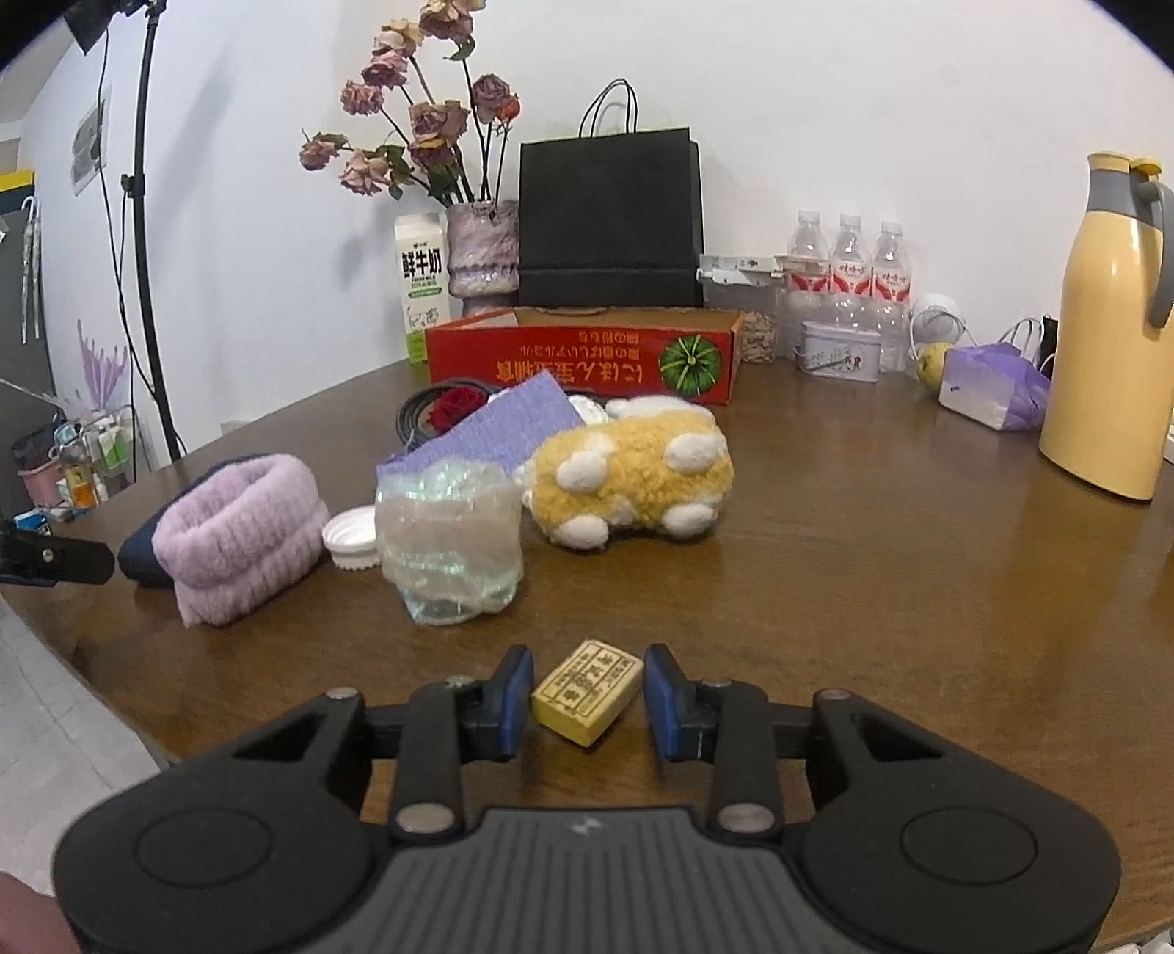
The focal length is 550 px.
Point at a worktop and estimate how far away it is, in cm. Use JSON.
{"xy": [844, 558], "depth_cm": 25.0}
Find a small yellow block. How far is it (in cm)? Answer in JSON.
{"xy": [588, 690], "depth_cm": 14.4}
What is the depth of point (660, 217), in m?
0.626
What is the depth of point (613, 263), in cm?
67.7
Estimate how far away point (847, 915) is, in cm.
3.8
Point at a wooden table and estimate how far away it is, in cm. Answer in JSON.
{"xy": [881, 573], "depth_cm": 23.7}
